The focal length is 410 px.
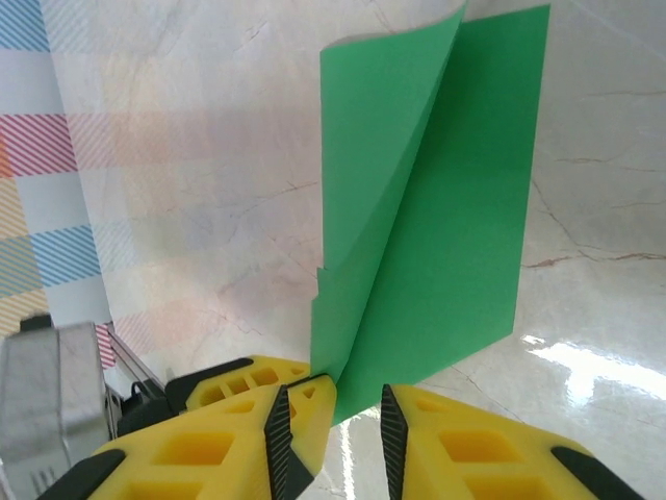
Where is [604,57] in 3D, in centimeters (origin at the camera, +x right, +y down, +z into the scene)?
(7.0, -4.9, 10.2)

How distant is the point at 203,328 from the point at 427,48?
29.6 centimetres

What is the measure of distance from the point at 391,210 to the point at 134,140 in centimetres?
31.2

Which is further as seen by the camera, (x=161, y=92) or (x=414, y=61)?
(x=161, y=92)

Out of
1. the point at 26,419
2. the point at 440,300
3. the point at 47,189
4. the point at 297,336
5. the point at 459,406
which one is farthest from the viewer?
the point at 47,189

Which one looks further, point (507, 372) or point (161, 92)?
point (161, 92)

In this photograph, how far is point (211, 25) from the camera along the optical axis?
0.236m

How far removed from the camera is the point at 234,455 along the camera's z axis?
0.201 feet

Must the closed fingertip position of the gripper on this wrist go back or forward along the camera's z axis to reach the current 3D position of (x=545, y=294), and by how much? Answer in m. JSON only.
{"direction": "forward", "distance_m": 0.034}

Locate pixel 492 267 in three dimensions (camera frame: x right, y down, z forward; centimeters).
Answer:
(5.6, 0.5, 13.8)

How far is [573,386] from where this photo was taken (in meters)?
0.127

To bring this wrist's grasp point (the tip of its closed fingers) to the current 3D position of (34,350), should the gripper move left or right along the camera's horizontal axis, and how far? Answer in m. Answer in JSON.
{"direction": "left", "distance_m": 0.085}

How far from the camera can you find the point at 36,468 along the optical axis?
0.354ft

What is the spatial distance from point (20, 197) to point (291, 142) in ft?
1.917

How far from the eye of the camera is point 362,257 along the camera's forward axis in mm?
182

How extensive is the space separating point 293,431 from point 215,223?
17.4 cm

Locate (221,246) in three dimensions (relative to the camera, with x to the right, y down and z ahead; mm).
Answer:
(-76, -4, 293)

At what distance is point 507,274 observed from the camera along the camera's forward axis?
0.442 feet

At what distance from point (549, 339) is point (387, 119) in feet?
0.315

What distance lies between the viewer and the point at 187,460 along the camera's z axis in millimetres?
71

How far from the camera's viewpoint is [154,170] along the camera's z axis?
36.0 centimetres

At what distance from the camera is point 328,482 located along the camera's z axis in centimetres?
25.6

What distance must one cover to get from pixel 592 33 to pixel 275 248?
176 millimetres

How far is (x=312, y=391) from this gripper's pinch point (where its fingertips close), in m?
0.092

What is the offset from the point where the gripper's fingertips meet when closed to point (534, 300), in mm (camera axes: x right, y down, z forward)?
(65, -19, 37)

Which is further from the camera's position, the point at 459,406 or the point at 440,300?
the point at 440,300

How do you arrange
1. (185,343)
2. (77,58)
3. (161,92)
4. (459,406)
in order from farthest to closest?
(77,58) > (185,343) > (161,92) > (459,406)
